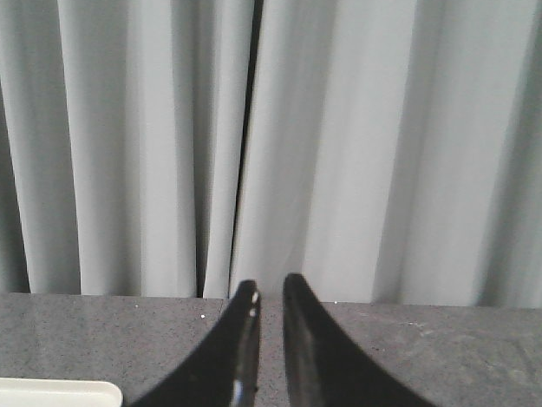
Tell me how far it is between the spot at (x=12, y=352) and the spot at (x=253, y=117). In centimetres, please. Use a full sentence.
=> The distance separating the spot at (x=12, y=352) and the spot at (x=253, y=117) is roughly 44.6 cm.
Distance from camera: which is greater, the spot at (x=248, y=291) or the spot at (x=29, y=344)? Use a full sentence.
=> Of the two, the spot at (x=248, y=291) and the spot at (x=29, y=344), the farther is the spot at (x=29, y=344).
Between the spot at (x=12, y=352) and the spot at (x=192, y=299), which is further from where the shot was taken? Use a full sentence.
=> Looking at the spot at (x=192, y=299) and the spot at (x=12, y=352), the one further back is the spot at (x=192, y=299).
Give me the depth of the spot at (x=442, y=188). In centimetres, please. Tell me briefly.
=> The depth at the spot at (x=442, y=188) is 67.8 cm.
The spot at (x=253, y=117) or the spot at (x=292, y=327): which one is nearer the camera? Use a full sentence.
=> In this photo, of the spot at (x=253, y=117) and the spot at (x=292, y=327), the one closer to the camera is the spot at (x=292, y=327).
